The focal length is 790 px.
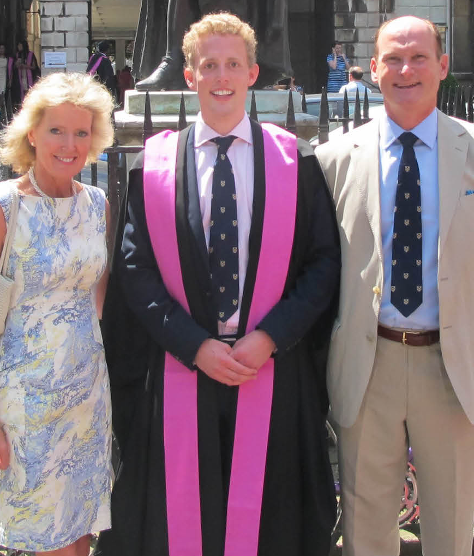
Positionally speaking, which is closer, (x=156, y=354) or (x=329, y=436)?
(x=156, y=354)

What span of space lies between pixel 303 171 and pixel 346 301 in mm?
446

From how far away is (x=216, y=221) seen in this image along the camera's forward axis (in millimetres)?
2497

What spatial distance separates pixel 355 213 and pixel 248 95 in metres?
2.12

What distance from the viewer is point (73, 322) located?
2.47 m

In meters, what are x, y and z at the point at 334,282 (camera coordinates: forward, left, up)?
(2.55, -0.31, -0.02)

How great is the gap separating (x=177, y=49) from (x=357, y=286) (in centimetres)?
263

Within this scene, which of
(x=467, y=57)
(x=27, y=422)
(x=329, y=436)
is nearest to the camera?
(x=27, y=422)

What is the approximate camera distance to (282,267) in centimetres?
250

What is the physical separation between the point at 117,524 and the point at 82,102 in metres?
1.38

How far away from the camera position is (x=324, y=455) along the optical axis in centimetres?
261

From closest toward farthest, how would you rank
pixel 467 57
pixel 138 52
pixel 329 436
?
pixel 329 436 → pixel 138 52 → pixel 467 57

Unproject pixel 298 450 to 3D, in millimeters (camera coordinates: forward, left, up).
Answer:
(2573, -200, -562)

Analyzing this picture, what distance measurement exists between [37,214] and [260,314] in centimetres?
76

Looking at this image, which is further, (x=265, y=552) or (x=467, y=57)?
(x=467, y=57)

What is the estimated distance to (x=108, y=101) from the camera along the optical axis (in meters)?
2.62

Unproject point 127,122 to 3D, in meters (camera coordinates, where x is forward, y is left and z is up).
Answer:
(4.16, 0.58, 0.82)

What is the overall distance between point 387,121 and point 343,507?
1299mm

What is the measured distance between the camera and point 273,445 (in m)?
2.54

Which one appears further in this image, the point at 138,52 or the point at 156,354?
the point at 138,52

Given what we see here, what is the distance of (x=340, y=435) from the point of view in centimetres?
268

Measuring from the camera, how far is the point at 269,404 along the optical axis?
2.52 metres

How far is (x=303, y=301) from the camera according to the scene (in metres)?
2.48
